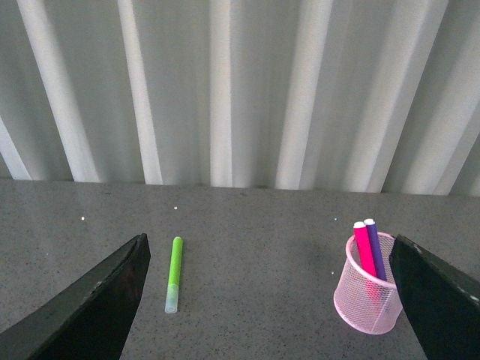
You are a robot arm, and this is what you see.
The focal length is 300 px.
### what sideways move puts the gripper in line with the purple pen? No need to be exact.
156 mm to the right.

### What's the distance to the purple pen from the camera position? No need to be exact.
About 375 mm.

